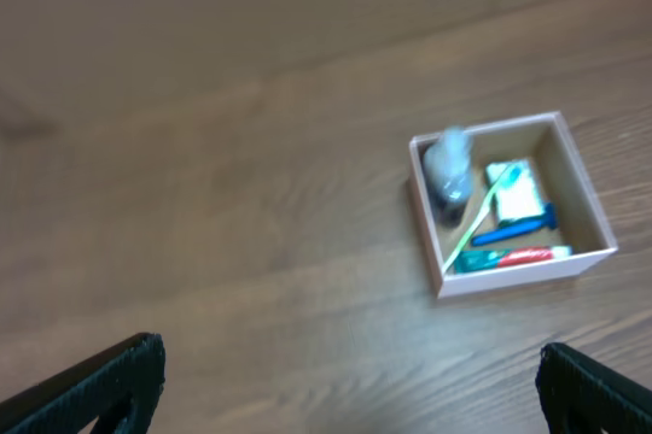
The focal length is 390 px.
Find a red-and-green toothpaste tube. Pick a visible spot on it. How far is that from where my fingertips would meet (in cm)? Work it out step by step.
Where the fingertips would meet: at (346, 357), depth ≈ 9.5 cm
Red-and-green toothpaste tube: at (475, 259), depth ≈ 48.9 cm
Ahead = object depth − fingertip depth = 48.9 − 9.5 = 39.4 cm
Right of the fingertips ≈ 15.6 cm
Down from the fingertips ≈ 1.8 cm
Total distance = √(ahead² + right² + down²) = √(39.4² + 15.6² + 1.8²) = 42.4 cm
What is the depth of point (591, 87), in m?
0.609
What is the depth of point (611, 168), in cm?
55.6
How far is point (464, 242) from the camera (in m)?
0.520
